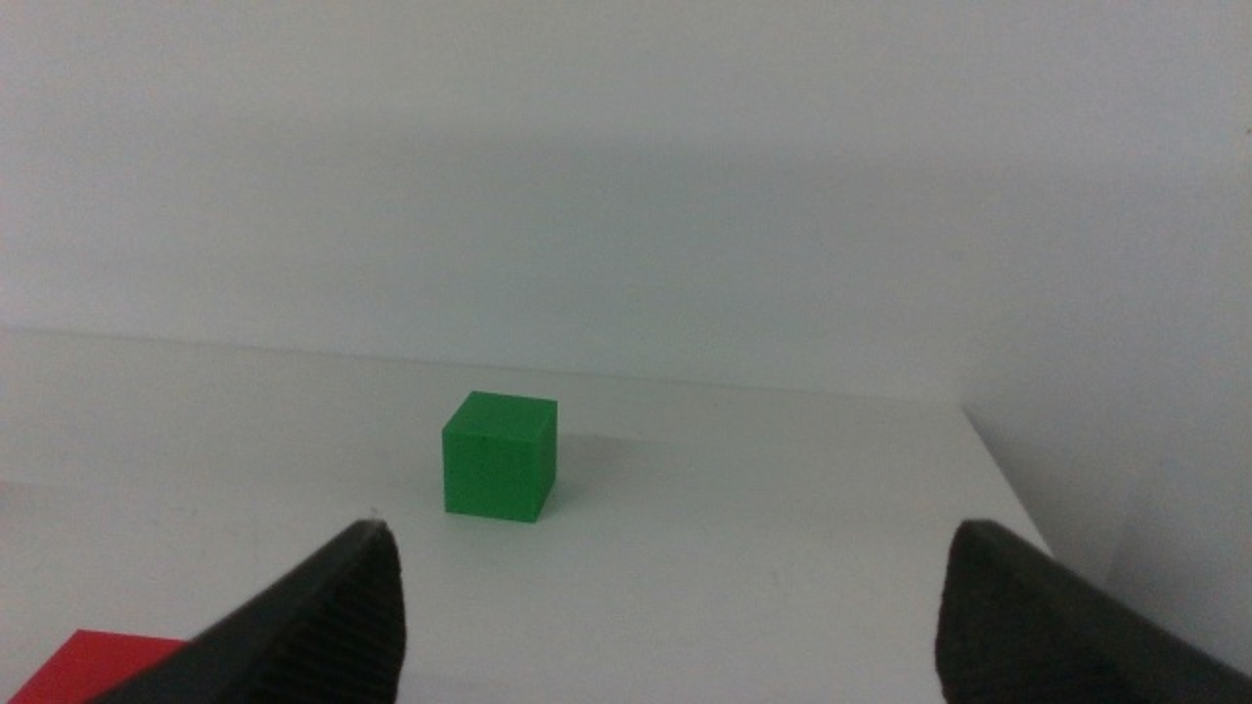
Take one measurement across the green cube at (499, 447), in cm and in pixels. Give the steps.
Real size ≈ 6.9 cm
Edge pixels: (492, 517), (506, 395)
Size in the image = √((506 − 492)² + (517 − 395)²) = 123 px
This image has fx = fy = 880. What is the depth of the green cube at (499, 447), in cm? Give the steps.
Depth = focal length × real size / size in the image = 880 × 6.9 / 123 = 49.4 cm
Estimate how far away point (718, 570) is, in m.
0.45
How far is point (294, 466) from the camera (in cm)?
51.7
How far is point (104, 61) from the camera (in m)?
0.59
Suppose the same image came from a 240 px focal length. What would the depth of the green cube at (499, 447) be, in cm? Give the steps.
Depth = focal length × real size / size in the image = 240 × 6.9 / 123 = 13.5 cm
